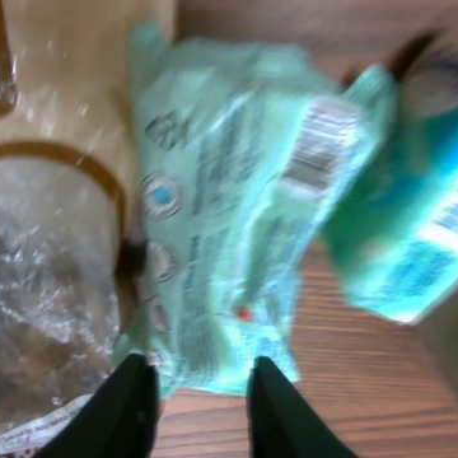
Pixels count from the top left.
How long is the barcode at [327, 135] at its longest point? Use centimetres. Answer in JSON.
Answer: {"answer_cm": 2.4}
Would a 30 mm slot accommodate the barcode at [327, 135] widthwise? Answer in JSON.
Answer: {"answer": true}
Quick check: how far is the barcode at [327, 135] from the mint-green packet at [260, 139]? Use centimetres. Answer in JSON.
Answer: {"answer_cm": 1.7}
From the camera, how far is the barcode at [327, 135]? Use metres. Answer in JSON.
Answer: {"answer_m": 0.105}
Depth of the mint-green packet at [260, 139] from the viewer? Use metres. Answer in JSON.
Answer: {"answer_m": 0.105}
